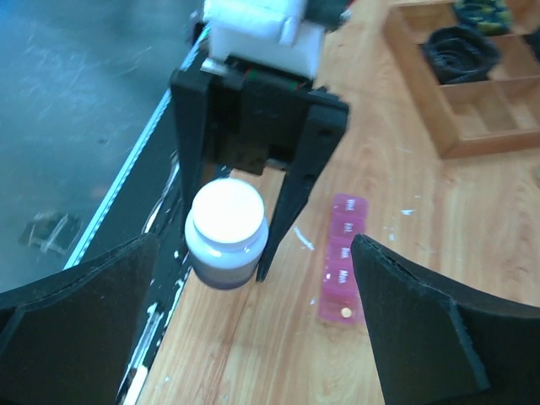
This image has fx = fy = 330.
the small white-capped bottle breadth	47 millimeters
estimated depth of the small white-capped bottle	172 millimeters
